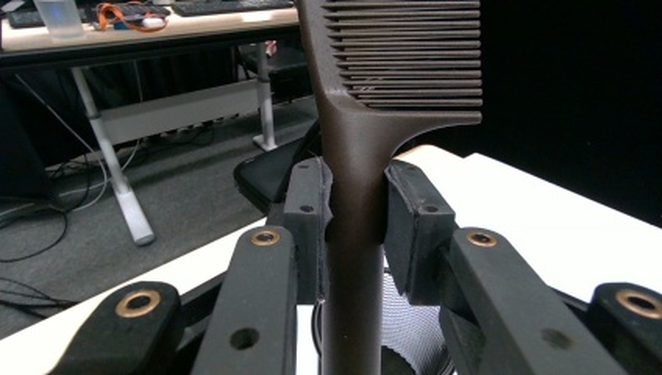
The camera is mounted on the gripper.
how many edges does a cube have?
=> A cube has 12 edges.
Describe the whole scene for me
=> A two-jaw black gripper is closed around the handle of a dark brown comb, with a round mesh object on the white table behind it. In the background there's another desk with a clear cup and orange cables on it. Loose cables run across the grey floor below.
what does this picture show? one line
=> It shows a gripper's view of a dark brown comb held between its jaws, with a white table and an office desk behind.
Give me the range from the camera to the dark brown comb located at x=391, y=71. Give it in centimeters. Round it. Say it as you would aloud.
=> ten centimetres
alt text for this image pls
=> A black robotic gripper holds a dark comb upright over a white table.
